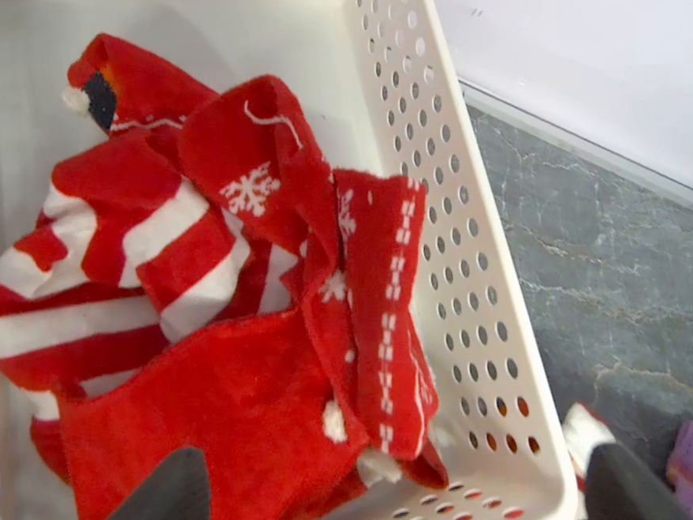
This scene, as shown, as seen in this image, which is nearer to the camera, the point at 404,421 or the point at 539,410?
the point at 404,421

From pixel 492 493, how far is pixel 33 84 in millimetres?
276

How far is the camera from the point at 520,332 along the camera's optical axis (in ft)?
0.733

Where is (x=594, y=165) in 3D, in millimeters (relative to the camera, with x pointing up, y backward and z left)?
(64, -362, -178)

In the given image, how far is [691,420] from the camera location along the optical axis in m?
0.341

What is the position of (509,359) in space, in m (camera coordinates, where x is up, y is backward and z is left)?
(-0.039, -0.235, -0.072)

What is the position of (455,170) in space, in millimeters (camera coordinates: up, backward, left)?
(40, -247, -53)

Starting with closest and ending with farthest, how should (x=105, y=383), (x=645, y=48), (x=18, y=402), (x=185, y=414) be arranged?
1. (x=185, y=414)
2. (x=105, y=383)
3. (x=18, y=402)
4. (x=645, y=48)

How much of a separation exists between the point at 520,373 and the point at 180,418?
0.438 ft

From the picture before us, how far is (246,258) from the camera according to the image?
0.740ft

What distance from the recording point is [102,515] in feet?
0.628

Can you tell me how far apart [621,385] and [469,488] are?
141 millimetres

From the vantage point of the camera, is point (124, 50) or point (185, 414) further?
point (124, 50)

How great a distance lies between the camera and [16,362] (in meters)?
0.217

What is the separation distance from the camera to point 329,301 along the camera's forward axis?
0.648 ft

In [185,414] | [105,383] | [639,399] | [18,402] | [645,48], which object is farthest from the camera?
[639,399]

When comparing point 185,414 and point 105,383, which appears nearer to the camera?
point 185,414

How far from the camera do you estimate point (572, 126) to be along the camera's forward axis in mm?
374

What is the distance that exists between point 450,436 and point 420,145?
140 mm

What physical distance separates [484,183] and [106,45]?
0.172 metres

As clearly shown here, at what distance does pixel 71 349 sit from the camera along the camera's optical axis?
21.8 centimetres

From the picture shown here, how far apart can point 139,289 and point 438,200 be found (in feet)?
0.461

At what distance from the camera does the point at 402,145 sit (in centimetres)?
28.4
